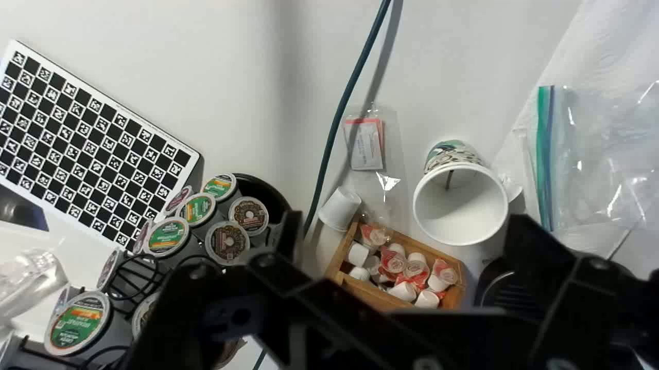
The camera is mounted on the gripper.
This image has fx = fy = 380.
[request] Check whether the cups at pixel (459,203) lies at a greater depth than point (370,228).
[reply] Nope.
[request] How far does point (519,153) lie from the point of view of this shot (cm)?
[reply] 44.6 cm, roughly.
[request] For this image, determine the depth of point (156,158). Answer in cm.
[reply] It's roughly 54.4 cm from the lens.
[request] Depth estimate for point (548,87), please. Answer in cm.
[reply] 40.8 cm, roughly.
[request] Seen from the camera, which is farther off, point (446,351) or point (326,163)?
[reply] point (326,163)
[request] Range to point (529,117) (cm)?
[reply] Around 42.7 cm.
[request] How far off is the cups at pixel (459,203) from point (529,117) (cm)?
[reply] About 12.3 cm, straight-line.
